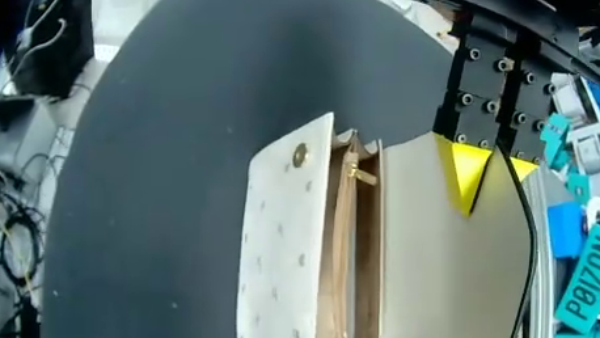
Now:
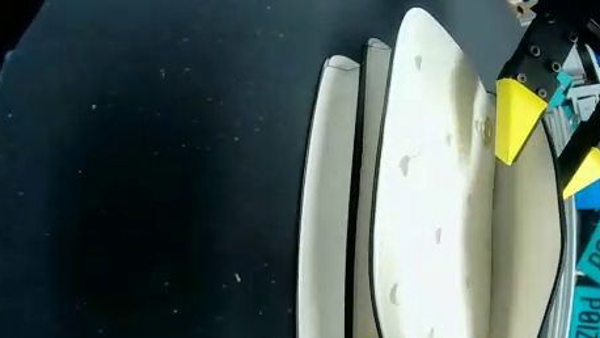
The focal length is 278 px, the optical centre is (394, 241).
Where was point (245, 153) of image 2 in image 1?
[180, 246]
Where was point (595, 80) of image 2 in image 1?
[594, 119]
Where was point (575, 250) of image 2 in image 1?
[552, 298]
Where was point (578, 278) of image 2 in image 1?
[556, 326]
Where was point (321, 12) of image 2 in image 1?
[224, 150]
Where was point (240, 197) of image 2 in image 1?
[177, 266]
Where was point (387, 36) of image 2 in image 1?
hidden
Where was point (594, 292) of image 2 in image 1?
out of view
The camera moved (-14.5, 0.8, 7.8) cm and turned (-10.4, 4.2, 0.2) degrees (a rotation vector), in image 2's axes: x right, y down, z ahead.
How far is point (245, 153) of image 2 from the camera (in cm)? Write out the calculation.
In image 1: (180, 246)
Lens distortion: too large to triangulate
Depth by eye ≈ 10.2 cm
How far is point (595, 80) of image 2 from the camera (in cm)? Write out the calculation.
In image 1: (594, 119)
Lens distortion: too large to triangulate
Depth by eye ≈ 196.1 cm
